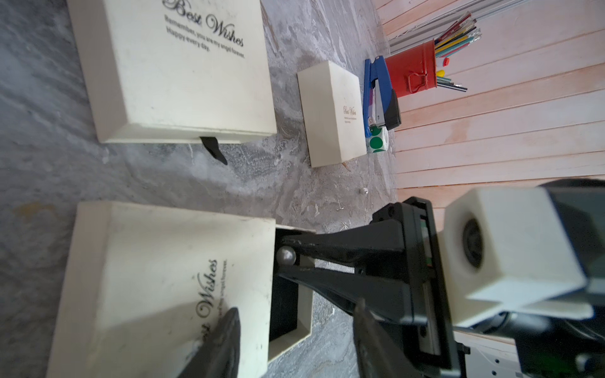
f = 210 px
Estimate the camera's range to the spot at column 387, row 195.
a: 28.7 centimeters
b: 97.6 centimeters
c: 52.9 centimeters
c
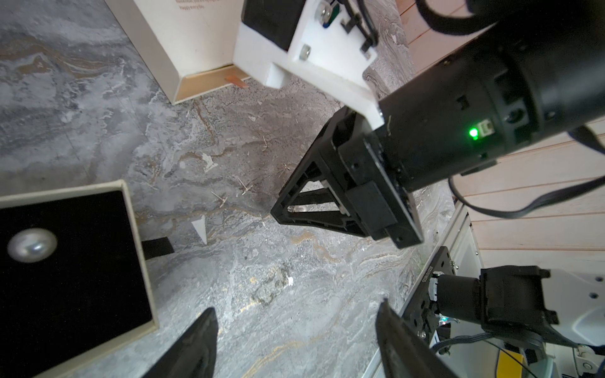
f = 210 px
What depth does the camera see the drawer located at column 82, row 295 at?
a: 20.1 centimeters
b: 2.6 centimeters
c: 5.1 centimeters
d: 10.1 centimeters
d
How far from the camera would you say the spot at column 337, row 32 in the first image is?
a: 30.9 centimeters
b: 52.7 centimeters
a
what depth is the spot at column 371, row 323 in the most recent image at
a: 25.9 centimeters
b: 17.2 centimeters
a
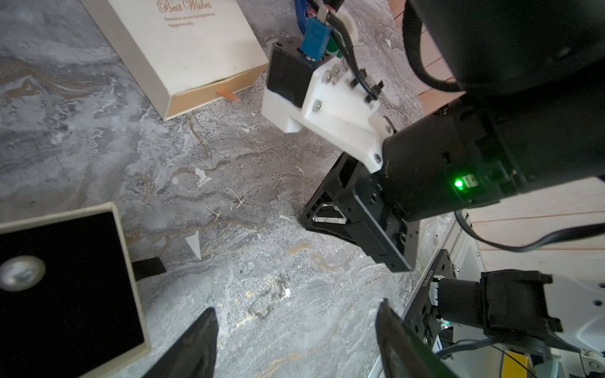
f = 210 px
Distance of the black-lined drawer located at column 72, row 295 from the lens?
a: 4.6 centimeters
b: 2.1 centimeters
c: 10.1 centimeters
c
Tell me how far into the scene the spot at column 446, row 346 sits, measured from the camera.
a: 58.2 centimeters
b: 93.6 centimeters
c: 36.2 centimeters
c
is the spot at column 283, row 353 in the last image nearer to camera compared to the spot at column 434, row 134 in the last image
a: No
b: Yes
a
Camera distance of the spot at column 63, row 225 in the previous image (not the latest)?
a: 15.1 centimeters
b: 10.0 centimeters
b
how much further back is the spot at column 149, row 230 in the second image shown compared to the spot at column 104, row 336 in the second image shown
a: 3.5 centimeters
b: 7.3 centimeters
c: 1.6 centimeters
a
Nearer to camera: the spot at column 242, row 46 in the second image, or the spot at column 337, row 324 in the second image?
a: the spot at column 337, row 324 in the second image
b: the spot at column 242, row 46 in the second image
b
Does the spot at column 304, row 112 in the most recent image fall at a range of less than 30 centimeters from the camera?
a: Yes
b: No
a
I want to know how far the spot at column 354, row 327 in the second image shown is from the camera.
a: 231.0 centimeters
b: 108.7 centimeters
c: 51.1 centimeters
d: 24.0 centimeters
d
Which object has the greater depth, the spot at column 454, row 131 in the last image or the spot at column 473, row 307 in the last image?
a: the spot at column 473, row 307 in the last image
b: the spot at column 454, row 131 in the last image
a
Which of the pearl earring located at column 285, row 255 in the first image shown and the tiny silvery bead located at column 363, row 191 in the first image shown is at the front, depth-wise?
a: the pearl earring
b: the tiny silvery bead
a
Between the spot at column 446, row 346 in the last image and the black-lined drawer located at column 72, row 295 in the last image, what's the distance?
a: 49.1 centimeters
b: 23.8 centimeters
a
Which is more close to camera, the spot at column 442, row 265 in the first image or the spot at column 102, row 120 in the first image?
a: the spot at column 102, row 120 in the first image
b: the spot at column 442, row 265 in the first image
a
